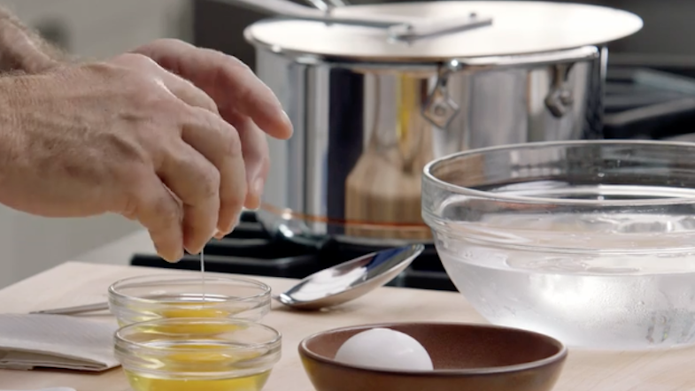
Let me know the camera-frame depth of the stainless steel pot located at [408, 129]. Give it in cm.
159.2 centimetres
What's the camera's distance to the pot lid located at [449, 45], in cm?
160.9 centimetres
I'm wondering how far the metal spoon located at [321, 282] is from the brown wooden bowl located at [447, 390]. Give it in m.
0.319 metres
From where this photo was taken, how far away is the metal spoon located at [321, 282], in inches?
55.7 inches
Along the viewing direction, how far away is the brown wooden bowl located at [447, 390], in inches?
43.4 inches
